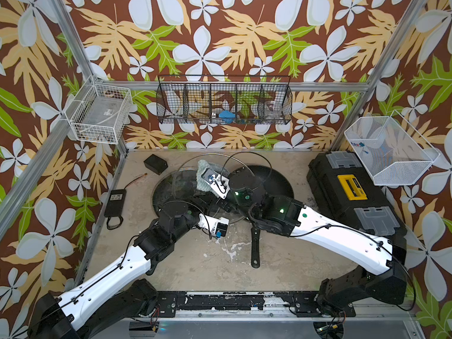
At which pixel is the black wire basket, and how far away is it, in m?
(238, 100), 0.996 m
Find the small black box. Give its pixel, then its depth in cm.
(153, 162), 114.6 cm
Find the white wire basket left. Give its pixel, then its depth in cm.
(99, 113), 87.1 cm
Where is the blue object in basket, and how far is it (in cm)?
(227, 116), 95.2 cm
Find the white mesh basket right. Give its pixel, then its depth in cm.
(393, 152), 83.2 cm
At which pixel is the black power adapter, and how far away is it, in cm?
(115, 203), 100.1 cm
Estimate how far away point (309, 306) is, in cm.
75.4
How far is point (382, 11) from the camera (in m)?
0.76
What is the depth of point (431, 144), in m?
0.68
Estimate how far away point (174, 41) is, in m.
0.82
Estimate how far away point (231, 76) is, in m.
0.93
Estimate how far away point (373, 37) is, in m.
0.82
